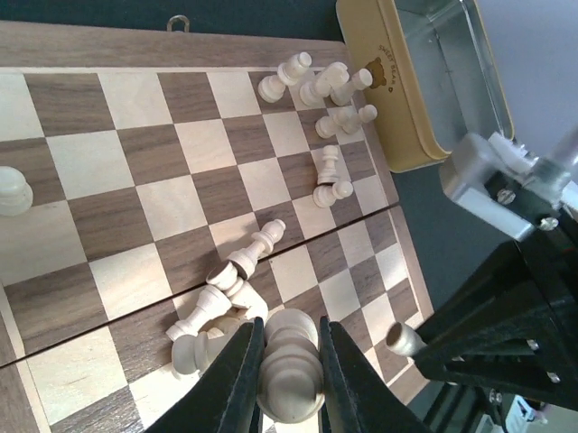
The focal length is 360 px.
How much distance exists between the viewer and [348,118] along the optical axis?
0.244 metres

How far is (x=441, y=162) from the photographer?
0.399m

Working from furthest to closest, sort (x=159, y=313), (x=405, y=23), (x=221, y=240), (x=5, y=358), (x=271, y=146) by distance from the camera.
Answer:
(x=405, y=23) → (x=271, y=146) → (x=221, y=240) → (x=159, y=313) → (x=5, y=358)

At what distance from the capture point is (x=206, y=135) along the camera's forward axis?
205 mm

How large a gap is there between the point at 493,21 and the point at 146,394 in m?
0.670

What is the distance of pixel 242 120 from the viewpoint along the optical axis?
0.728ft

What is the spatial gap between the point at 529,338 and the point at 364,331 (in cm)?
11.5

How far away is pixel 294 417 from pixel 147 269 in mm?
128

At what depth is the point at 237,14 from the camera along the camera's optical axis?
0.266 meters

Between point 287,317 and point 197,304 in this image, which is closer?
point 287,317

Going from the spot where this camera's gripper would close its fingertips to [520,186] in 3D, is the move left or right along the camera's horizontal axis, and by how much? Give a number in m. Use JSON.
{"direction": "right", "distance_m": 0.084}

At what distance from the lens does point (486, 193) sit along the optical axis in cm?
13.7

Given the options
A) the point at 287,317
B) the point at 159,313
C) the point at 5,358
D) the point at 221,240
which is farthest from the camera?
the point at 221,240

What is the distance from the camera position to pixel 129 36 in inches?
7.43

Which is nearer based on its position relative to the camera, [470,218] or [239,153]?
[239,153]

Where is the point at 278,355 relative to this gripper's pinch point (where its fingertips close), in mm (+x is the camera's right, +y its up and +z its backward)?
(-3, 5, 24)

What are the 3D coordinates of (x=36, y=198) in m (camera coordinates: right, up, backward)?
(-0.110, 0.009, -0.151)

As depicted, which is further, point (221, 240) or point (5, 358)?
point (221, 240)

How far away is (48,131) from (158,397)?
13.3 centimetres

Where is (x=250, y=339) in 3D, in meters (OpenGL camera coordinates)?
(-0.009, -0.026, -0.077)

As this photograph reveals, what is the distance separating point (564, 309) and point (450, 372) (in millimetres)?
70

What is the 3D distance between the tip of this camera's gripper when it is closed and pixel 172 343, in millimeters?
101

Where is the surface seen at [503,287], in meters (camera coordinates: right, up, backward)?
(0.111, -0.036, -0.183)

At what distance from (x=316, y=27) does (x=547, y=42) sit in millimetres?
415

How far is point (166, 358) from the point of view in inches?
6.70

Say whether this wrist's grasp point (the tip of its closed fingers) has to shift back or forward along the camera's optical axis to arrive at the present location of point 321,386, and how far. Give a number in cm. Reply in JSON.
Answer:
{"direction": "back", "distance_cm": 3.6}

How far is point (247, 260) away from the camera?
7.38 inches
